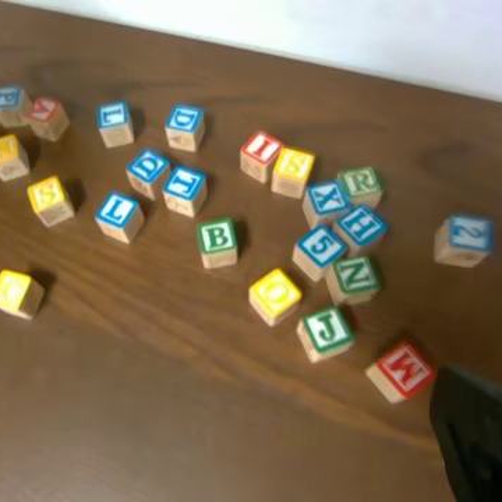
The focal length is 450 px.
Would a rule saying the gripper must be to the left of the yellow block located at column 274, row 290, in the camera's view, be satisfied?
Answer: Yes
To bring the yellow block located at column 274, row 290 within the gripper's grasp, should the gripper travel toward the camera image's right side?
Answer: Yes
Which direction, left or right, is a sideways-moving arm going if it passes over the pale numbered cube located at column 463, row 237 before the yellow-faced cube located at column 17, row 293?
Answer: Left
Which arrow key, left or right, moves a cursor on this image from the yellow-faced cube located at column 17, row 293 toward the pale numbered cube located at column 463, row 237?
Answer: Right
